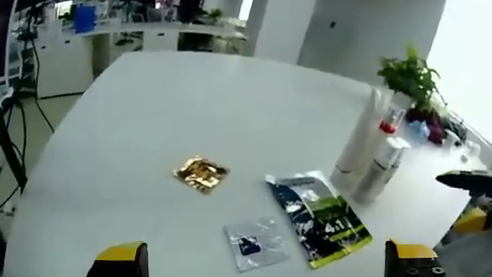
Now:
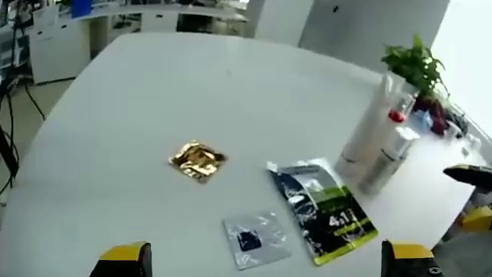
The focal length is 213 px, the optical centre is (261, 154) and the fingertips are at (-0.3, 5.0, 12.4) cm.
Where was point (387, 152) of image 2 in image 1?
[379, 161]
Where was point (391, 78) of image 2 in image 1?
[379, 91]
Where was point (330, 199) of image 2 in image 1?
[326, 208]
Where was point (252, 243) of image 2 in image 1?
[252, 248]
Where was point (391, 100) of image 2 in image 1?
[381, 112]
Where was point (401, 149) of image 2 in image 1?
[393, 158]
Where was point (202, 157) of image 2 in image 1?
[205, 171]
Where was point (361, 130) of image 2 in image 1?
[354, 142]
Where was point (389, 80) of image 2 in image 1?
[378, 93]
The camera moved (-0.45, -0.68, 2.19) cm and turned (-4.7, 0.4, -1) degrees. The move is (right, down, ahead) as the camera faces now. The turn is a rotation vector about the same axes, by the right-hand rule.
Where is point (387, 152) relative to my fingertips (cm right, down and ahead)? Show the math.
Match in image 1: (379, 161)
Lens distortion: too large to triangulate
Depth ≈ 26.9 cm
Right of the camera ≈ 18.3 cm
Down from the camera ≈ -0.3 cm
Offset = (right, down, depth) − fingertips = (18.3, -0.3, 26.9) − (-0.3, 5.0, 12.4) = (18.6, -5.3, 14.5) cm
Would closing now pinch that exact spot? no
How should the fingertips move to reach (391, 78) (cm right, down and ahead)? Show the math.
Match in image 1: (379, 91)
Lens distortion: too large to triangulate
Depth ≈ 23.3 cm
Right of the camera ≈ 17.5 cm
Down from the camera ≈ -10.2 cm
Offset = (right, down, depth) − fingertips = (17.5, -10.2, 23.3) − (-0.3, 5.0, 12.4) = (17.8, -15.2, 10.9) cm
Would closing now pinch that exact spot? no
